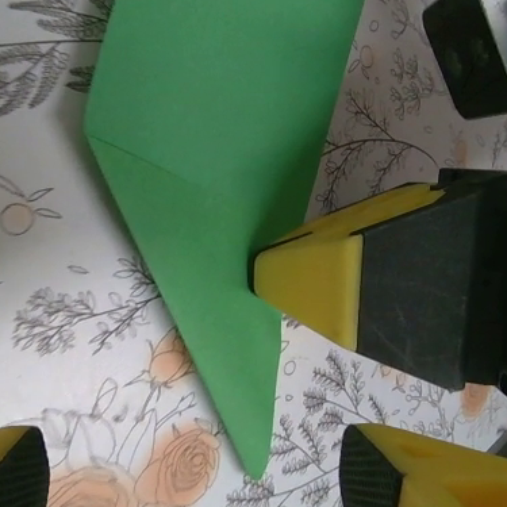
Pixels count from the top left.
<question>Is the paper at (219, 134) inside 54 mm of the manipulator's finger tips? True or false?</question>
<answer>False.</answer>
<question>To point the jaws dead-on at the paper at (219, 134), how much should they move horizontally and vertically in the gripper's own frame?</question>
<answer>9 mm to the right, 34 mm up.</answer>
